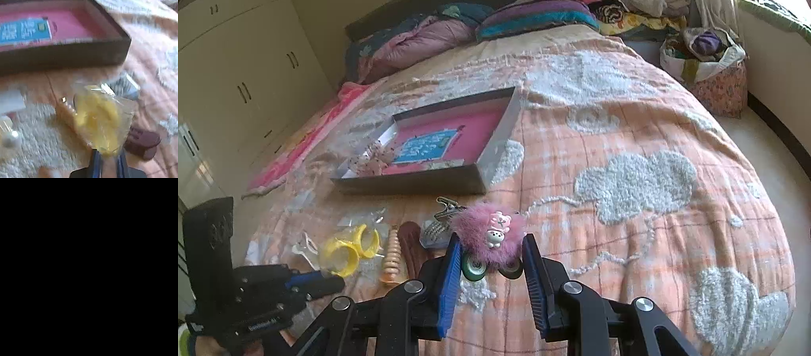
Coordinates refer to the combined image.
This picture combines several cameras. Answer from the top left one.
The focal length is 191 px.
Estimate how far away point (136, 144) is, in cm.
19.3
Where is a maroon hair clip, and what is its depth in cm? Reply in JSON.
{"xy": [142, 140], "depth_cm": 19.4}
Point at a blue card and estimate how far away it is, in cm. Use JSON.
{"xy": [22, 31], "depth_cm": 27.7}
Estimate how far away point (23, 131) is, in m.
0.181
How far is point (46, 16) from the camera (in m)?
0.334
